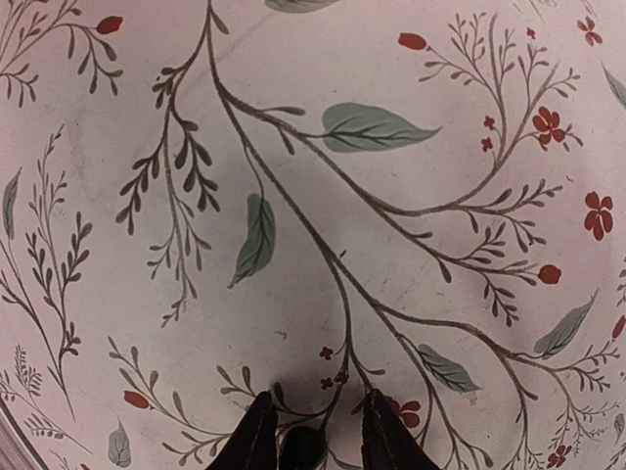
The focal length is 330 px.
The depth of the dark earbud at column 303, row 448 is 10 cm.
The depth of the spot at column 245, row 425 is 7 cm.
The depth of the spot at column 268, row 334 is 9 cm.
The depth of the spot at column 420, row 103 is 8 cm.
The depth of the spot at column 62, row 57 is 9 cm.
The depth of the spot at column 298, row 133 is 9 cm.
